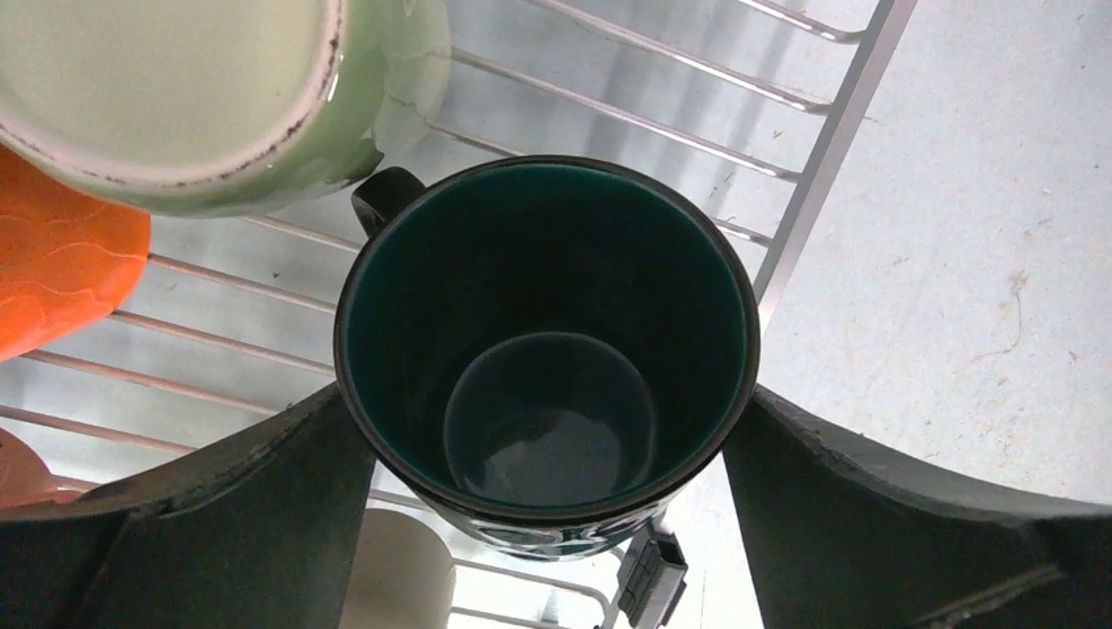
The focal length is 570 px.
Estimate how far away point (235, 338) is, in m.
0.24
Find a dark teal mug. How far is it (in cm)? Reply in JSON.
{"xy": [550, 330], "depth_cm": 17.6}
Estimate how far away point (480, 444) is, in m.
0.17
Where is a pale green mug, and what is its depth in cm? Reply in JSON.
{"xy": [198, 108], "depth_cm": 9.7}
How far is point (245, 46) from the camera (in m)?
0.10
